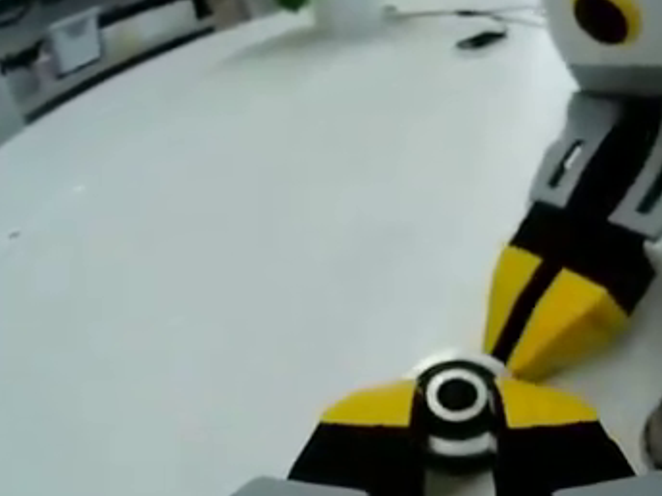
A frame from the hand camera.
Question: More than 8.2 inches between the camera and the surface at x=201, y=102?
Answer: yep

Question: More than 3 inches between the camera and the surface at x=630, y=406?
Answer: yep

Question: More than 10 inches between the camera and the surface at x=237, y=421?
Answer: nope

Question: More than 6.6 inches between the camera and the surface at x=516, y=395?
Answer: nope

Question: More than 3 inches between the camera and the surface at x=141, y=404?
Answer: yep

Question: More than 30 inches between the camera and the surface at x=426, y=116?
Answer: nope

